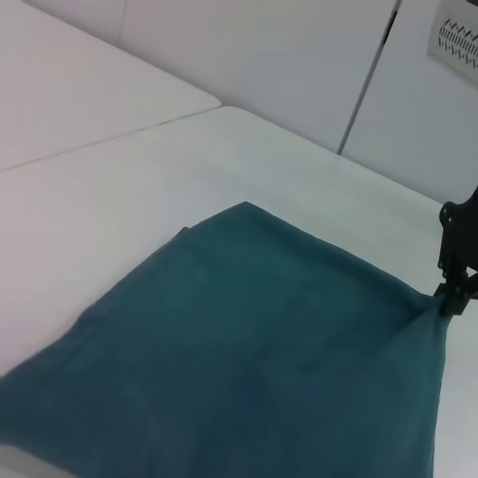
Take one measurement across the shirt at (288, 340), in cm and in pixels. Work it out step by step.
Real size ≈ 29.7 cm
Edges: (56, 340), (445, 340)
Size in pixels = 445 - 56 = 389 px
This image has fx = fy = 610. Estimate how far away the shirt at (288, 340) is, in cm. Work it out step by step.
Depth = focal length · real size / size in pixels = 610 · 29.7 / 389 = 46.6 cm
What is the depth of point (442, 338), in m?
0.51
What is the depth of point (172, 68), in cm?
87.8
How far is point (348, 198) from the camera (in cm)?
71.8
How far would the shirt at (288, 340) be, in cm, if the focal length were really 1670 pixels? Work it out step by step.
Depth = focal length · real size / size in pixels = 1670 · 29.7 / 389 = 127.5 cm
